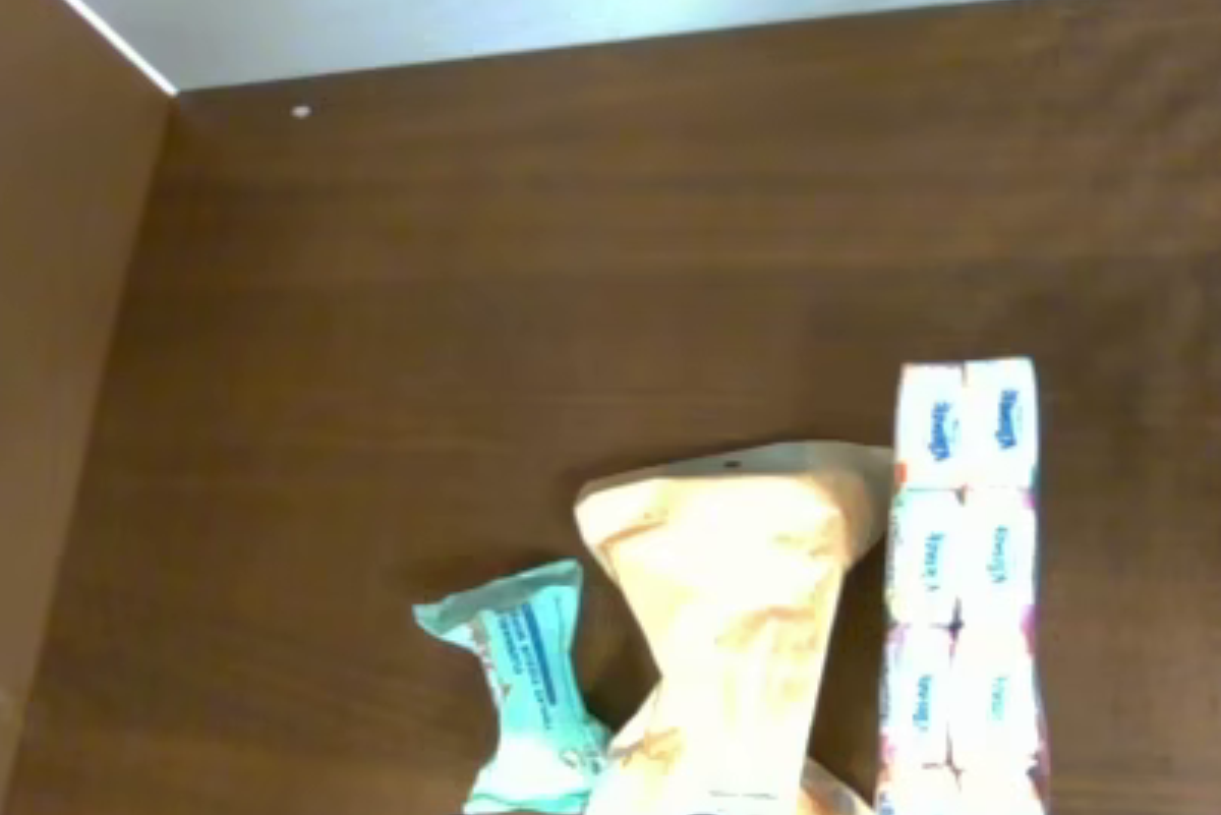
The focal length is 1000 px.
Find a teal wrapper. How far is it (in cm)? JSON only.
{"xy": [523, 688], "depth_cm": 44.9}
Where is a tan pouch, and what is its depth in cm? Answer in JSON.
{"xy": [718, 673], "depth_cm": 44.4}
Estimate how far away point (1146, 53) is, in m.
0.485
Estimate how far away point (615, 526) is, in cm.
47.6
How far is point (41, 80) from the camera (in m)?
0.576
